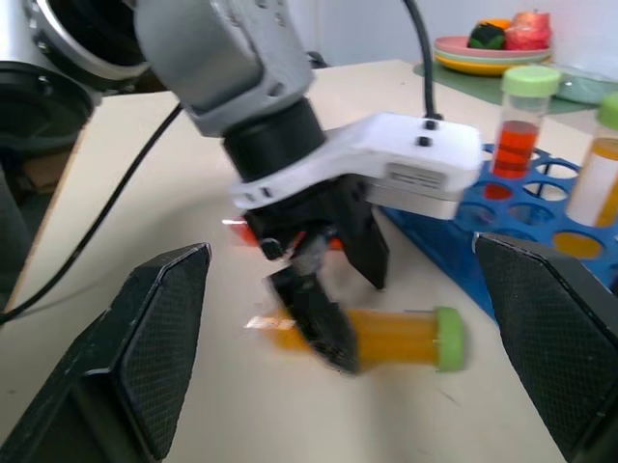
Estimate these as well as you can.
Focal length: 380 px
1. Give me the depth of the point at (x=200, y=96). Answer in a sentence.
The distance between the camera and the point at (x=200, y=96) comes out to 16.1 cm.
2. What distance is the point at (x=249, y=331) from the camera at? Answer in a sentence.
In this image, the depth of the point at (x=249, y=331) is roughly 23.3 cm.
3. Work out how far the point at (x=83, y=93) is from the camera's viewpoint. Answer in a sentence.
The camera is separated from the point at (x=83, y=93) by 21.7 cm.
4. which one is more distant the point at (x=572, y=221) or the point at (x=313, y=230)
Answer in a sentence.
Ranking the point at (x=572, y=221) and the point at (x=313, y=230) by depth, the farther comes out as the point at (x=572, y=221).
